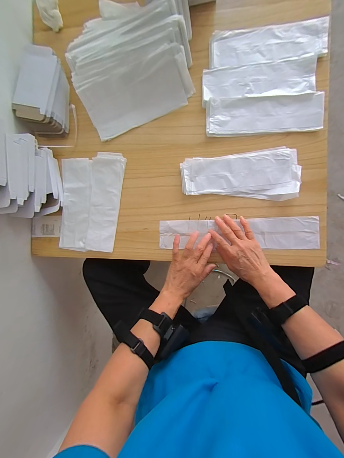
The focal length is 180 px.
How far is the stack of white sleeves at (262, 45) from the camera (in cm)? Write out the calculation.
Endpoints: (209, 51), (328, 35)
Actual size ≈ 28.1 cm
Apparent size = sqrt((328 - 209)^2 + (51 - 35)^2) = 120 px
Depth = focal length * actual size / apparent size = 180 * 28.1 / 120 = 42.1 cm
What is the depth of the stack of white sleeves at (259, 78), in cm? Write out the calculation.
Endpoints: (201, 89), (315, 73)
Actual size ≈ 27.2 cm
Apparent size = sqrt((315 - 201)^2 + (89 - 73)^2) = 115 px
Depth = focal length * actual size / apparent size = 180 * 27.2 / 115 = 42.6 cm
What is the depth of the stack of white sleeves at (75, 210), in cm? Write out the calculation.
Endpoints: (76, 158), (74, 250)
Actual size ≈ 26.0 cm
Apparent size = sqrt((76 - 74)^2 + (250 - 158)^2) = 92 px
Depth = focal length * actual size / apparent size = 180 * 26.0 / 92 = 50.9 cm
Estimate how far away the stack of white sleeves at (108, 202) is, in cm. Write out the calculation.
Endpoints: (110, 152), (99, 252)
Actual size ≈ 27.1 cm
Apparent size = sqrt((110 - 99)^2 + (252 - 152)^2) = 101 px
Depth = focal length * actual size / apparent size = 180 * 27.1 / 101 = 48.3 cm
